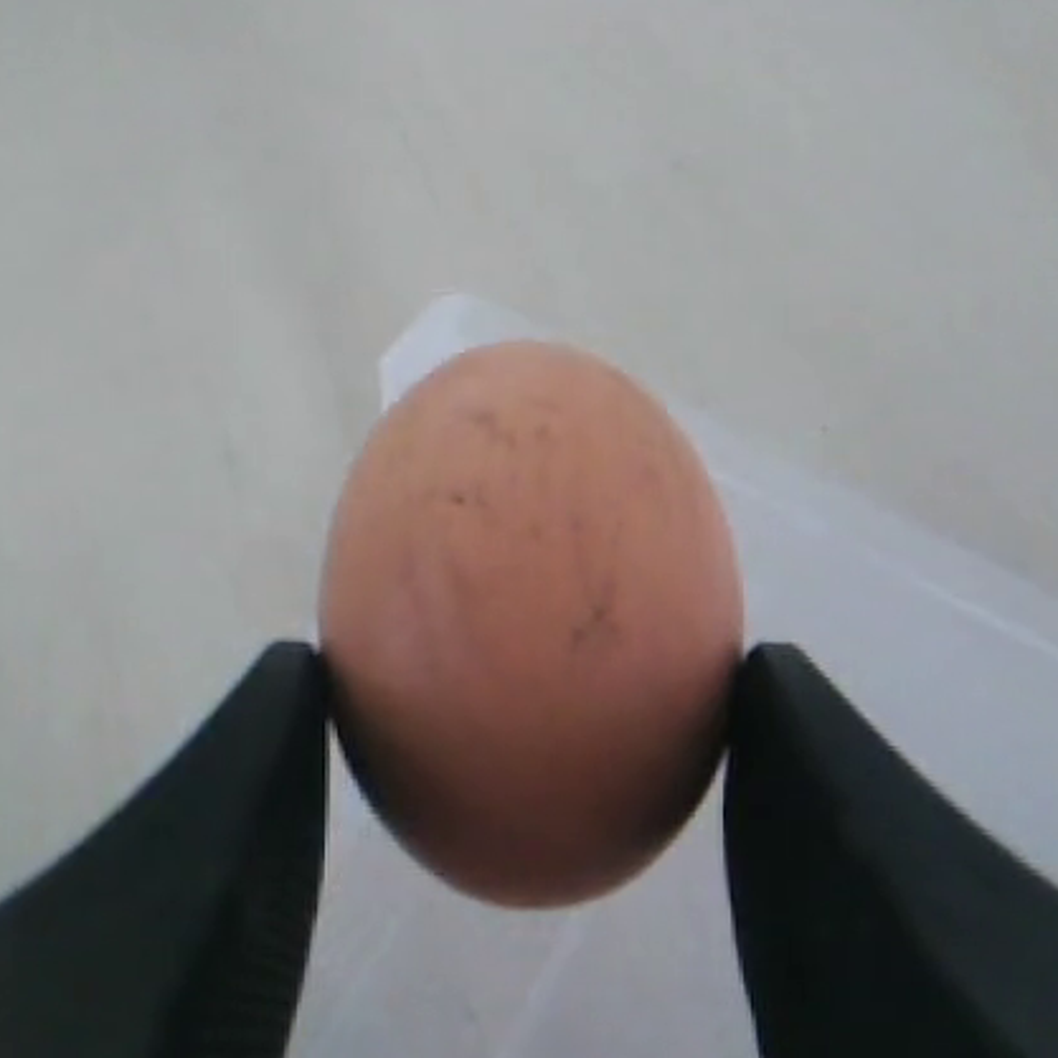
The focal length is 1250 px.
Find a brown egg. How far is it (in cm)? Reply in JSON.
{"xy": [531, 592], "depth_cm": 9.9}
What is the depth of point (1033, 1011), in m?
0.065
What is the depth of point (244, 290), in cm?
28.5
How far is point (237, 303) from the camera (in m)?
0.283
